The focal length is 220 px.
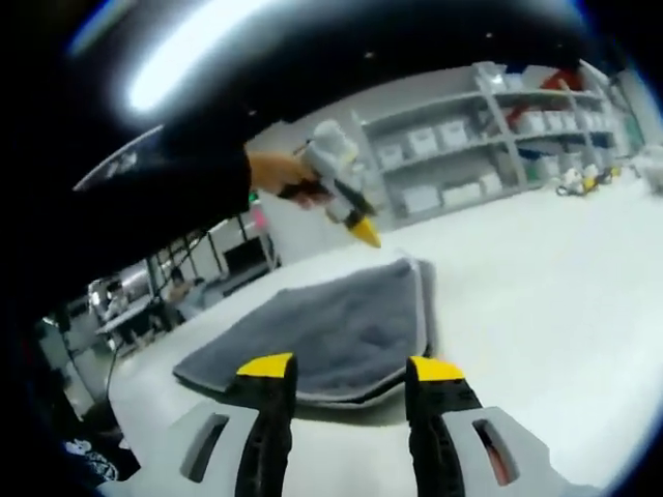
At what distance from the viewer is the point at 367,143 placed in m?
1.97

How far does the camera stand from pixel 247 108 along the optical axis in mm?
2095

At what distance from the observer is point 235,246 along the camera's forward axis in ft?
12.31

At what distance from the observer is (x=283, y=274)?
966mm

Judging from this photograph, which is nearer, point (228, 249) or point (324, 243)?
point (324, 243)

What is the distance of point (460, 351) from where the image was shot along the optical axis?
0.15 meters

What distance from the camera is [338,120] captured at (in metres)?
2.58

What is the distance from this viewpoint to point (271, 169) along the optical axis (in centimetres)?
29.5

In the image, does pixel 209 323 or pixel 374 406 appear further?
pixel 209 323

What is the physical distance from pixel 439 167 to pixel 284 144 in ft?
6.85

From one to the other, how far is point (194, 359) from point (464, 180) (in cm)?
293.4

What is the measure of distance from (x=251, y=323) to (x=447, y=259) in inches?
14.99

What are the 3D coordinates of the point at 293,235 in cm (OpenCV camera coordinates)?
(-70.0, -31.7, 294.5)

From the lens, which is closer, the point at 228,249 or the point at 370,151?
the point at 370,151

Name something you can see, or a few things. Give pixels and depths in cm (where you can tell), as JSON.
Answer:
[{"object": "table", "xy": [559, 300]}, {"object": "towel", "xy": [332, 337], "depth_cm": 23.3}, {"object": "dark sleeve", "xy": [155, 207]}]

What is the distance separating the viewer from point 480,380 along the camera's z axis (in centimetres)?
11.0

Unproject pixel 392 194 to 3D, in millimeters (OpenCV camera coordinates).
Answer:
(587, -809, 2634)

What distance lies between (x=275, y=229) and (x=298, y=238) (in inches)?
15.07
